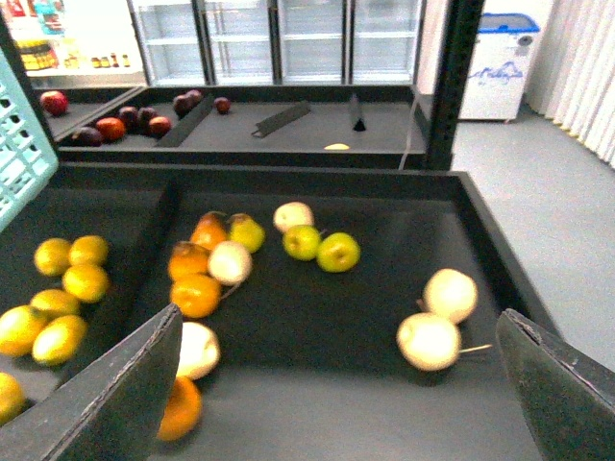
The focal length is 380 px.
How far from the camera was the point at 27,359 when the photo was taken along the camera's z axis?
59.1cm

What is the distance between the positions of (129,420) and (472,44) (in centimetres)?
89.6

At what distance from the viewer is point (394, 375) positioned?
0.550 metres

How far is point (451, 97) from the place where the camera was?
832 mm

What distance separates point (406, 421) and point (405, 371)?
0.076 meters

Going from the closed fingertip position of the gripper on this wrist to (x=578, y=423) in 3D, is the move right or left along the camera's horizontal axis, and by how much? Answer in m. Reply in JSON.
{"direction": "right", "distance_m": 0.045}

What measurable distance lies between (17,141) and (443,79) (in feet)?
2.516

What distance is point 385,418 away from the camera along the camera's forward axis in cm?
49.7

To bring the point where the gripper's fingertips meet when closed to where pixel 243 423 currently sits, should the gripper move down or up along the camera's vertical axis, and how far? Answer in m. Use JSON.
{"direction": "down", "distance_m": 0.224}

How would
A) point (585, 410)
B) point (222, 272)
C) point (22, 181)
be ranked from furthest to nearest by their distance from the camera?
1. point (222, 272)
2. point (22, 181)
3. point (585, 410)

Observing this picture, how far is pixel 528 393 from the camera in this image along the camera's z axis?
0.087 metres

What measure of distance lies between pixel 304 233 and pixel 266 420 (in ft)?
1.175

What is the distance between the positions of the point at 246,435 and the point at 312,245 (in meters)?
0.370

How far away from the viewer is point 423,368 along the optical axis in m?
0.542

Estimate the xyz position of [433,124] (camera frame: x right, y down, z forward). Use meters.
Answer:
(0.289, -0.255, 0.875)

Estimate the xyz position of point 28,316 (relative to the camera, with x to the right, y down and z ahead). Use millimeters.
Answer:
(-440, 128, 596)

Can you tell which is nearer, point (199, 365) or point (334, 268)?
point (199, 365)

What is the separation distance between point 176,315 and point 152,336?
1.3 centimetres

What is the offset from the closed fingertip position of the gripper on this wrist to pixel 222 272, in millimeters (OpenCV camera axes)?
(-162, 45, 591)

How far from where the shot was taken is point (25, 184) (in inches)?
19.48

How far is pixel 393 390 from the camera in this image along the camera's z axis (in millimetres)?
530

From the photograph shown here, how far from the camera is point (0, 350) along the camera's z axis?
579 mm

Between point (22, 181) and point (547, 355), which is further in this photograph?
point (22, 181)

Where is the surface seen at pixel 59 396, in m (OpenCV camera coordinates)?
(-0.044, 0.028, 0.067)

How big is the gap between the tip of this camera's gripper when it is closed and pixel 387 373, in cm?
49.9

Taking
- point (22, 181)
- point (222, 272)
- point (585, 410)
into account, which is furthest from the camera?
point (222, 272)
